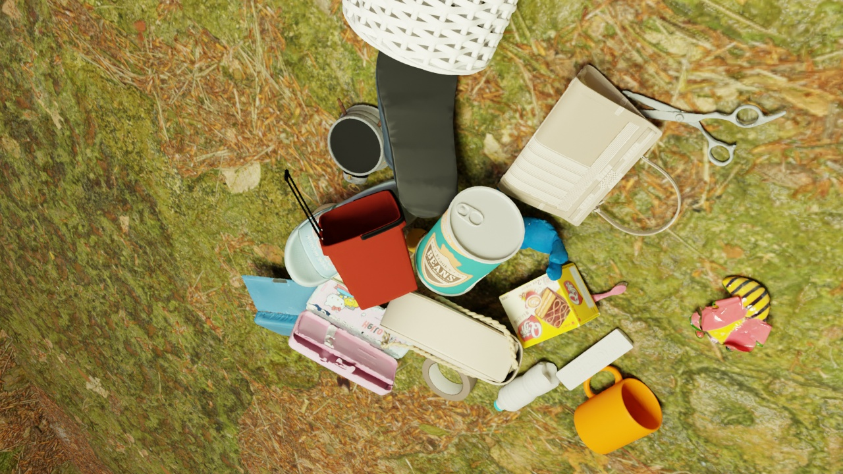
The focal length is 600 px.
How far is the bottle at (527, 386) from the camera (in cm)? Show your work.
Opposite edges: (494, 406), (557, 368)
True size across the view ~ 11.7 cm
Size in the image = sqrt((557 - 494)**2 + (406 - 368)**2) = 74 px
Depth = focal length * true size / size in the image = 600 * 11.7 / 74 = 94.9 cm
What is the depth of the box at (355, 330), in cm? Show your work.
Opposite edges: (298, 315), (396, 370)
True size across the view ~ 19.0 cm
Size in the image = sqrt((396 - 298)**2 + (370 - 315)**2) = 112 px
Depth = focal length * true size / size in the image = 600 * 19.0 / 112 = 101.8 cm
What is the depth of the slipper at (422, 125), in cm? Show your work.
Opposite edges: (416, 68), (416, 217)
True size across the view ~ 20.2 cm
Size in the image = 217 - 68 = 149 px
Depth = focal length * true size / size in the image = 600 * 20.2 / 149 = 81.3 cm
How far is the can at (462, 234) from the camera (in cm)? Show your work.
Opposite edges: (510, 199), (424, 285)
True size across the view ~ 15.9 cm
Size in the image = sqrt((510 - 424)**2 + (285 - 199)**2) = 122 px
Depth = focal length * true size / size in the image = 600 * 15.9 / 122 = 78.2 cm
